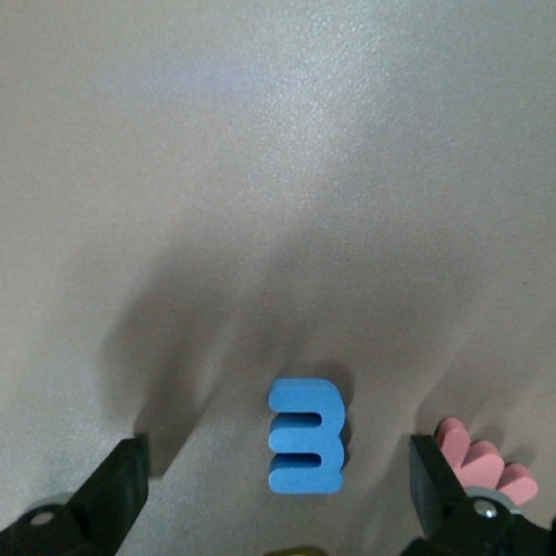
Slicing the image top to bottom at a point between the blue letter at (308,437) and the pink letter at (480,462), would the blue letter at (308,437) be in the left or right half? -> left
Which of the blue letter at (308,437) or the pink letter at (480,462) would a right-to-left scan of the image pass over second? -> the blue letter
